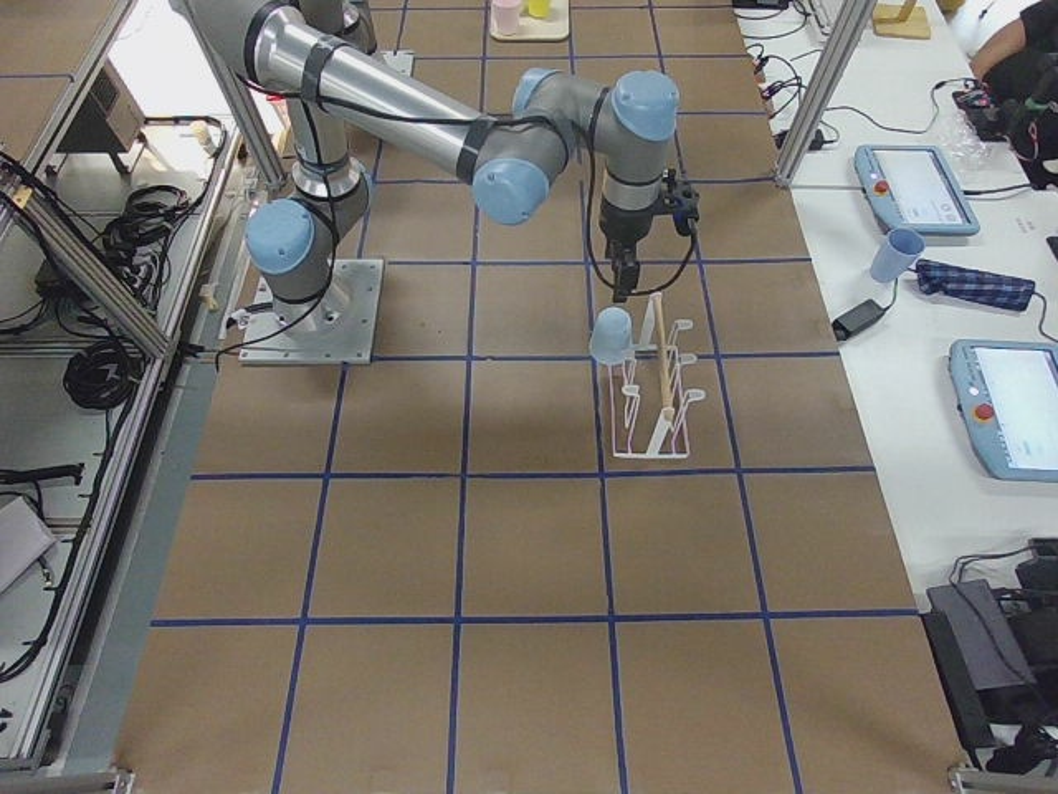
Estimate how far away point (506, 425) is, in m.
1.115
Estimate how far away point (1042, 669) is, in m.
0.892
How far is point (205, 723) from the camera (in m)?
0.876
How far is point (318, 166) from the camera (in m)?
1.009
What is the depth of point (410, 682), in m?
0.906
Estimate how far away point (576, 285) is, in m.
1.275
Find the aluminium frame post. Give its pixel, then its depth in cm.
(847, 37), 110.1 cm
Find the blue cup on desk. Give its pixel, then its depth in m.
(900, 247), 1.310 m
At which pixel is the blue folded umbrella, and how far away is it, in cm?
(991, 288), 130.6 cm
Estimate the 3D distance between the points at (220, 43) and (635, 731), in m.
1.022
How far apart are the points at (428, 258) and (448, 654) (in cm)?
78.7
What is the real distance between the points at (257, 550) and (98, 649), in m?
1.109
